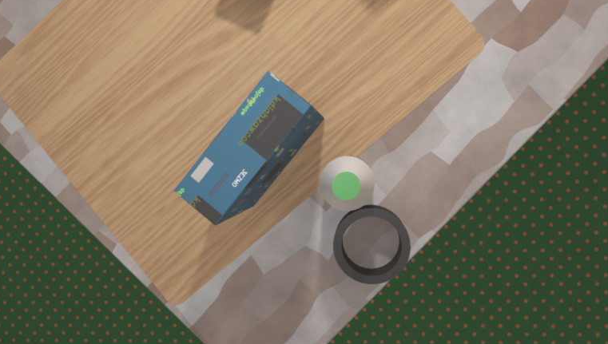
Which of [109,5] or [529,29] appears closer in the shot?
[529,29]

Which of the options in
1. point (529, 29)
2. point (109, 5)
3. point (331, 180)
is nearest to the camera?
point (331, 180)

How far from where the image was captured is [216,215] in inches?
22.87

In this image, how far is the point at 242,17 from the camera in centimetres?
79.1

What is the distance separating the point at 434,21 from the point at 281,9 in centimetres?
20.4

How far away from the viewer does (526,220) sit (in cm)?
162.7

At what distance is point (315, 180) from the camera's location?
2.587ft

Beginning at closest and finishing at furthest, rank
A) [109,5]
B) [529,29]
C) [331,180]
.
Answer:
[331,180] → [529,29] → [109,5]

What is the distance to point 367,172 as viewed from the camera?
0.654 metres

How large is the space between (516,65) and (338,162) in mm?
289

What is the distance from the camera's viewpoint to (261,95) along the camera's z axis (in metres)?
0.573

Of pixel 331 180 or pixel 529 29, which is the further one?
pixel 529 29

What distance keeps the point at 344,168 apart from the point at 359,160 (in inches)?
1.15

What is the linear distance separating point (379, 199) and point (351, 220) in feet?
0.213

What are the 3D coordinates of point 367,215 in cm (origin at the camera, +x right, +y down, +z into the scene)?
(8.0, 5.5, 73.7)

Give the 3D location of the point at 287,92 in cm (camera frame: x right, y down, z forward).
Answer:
(-1.7, -7.8, 57.0)

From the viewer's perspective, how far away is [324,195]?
66.5 cm

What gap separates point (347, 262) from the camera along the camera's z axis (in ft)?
2.432

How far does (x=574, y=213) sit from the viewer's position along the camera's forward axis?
1614mm

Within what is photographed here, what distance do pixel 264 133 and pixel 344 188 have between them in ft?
0.353

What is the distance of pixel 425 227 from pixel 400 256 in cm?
6.8

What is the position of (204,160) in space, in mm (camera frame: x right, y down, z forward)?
(-100, -11, 580)
